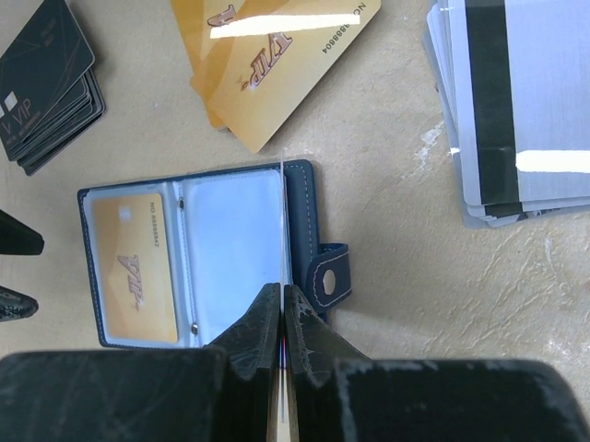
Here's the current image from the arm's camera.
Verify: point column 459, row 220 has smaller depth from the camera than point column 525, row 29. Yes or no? No
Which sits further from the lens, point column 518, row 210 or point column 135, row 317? point column 135, row 317
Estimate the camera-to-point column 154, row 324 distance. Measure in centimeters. 23
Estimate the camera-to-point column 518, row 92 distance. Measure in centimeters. 14
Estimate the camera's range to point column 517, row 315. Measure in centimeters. 16
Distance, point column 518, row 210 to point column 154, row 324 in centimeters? 19
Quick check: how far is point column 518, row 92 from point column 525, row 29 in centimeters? 2
